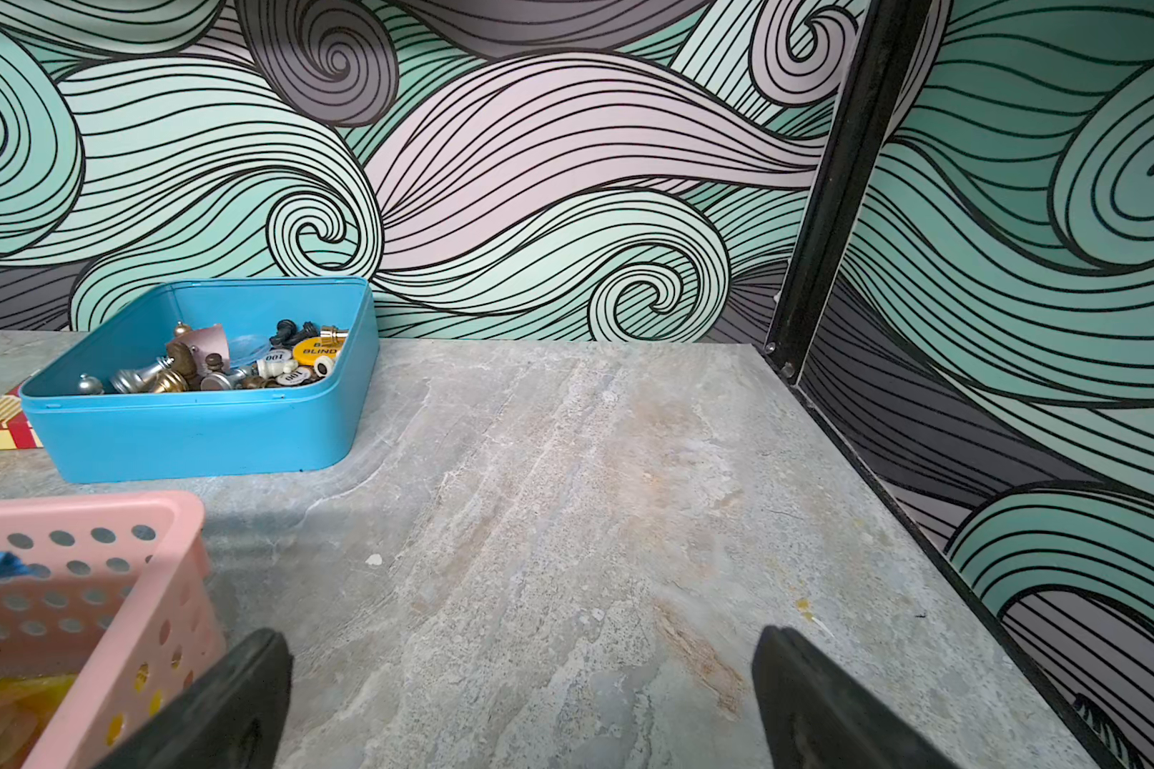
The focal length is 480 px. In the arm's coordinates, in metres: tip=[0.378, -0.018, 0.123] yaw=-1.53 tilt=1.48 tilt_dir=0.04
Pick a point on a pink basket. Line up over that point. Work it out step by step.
Pink basket: pixel (57, 634)
Spot straight below the gripper: below the image
Gap right in the image ≈ -0.195 m
Gap up in the image ≈ 0.066 m
Image right, in the arm's axes = (cos(yaw), sin(yaw)) = (cos(-1.53), sin(-1.53)) = (0.041, -0.999)
Image up, in the arm's axes = (-sin(yaw), cos(yaw)) = (0.999, 0.041)
Move = gap right × image right + gap up × image up = -0.195 × (0.041, -0.999) + 0.066 × (0.999, 0.041) = (0.058, 0.198) m
Goal = tip + move = (0.378, -0.018) + (0.058, 0.198) = (0.436, 0.180) m
Length of the move = √(0.058² + 0.198²) = 0.206 m
Lined up already (within 0.02 m)? 0.206 ≥ 0.02, so no
